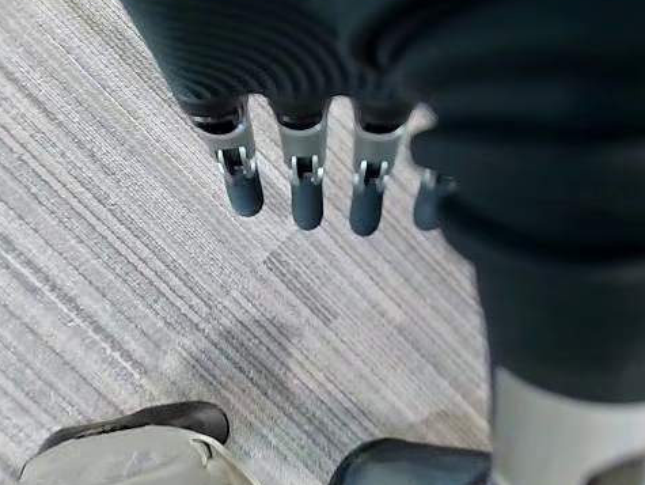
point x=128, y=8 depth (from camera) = 3 inches
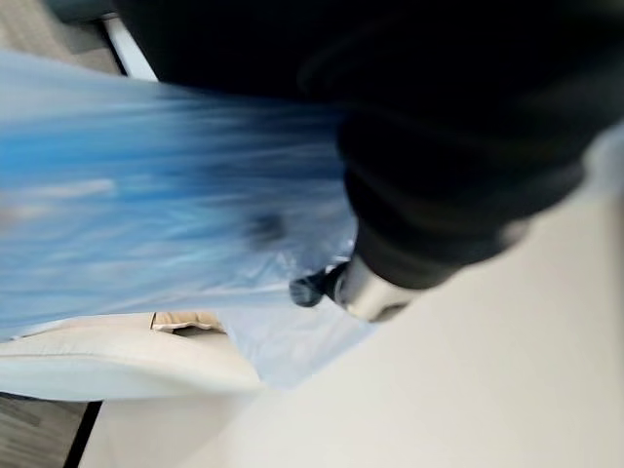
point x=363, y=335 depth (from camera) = 9 inches
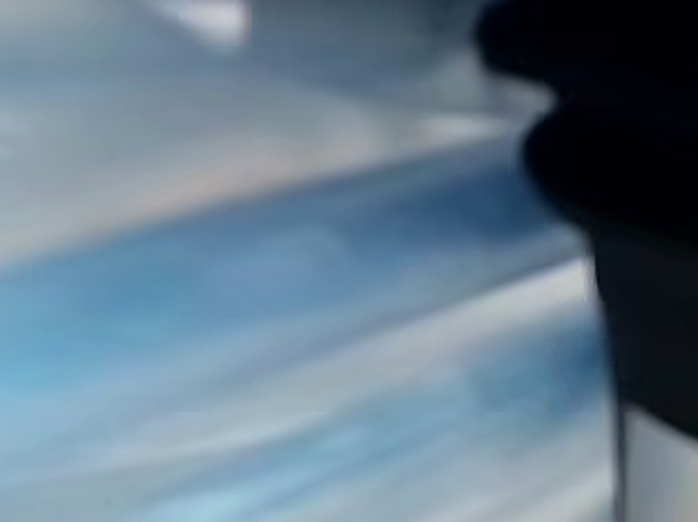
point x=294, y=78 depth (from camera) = 4 inches
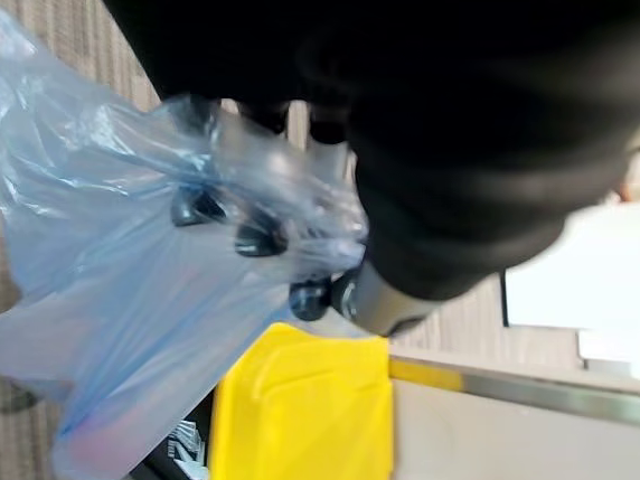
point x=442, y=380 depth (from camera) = 21 inches
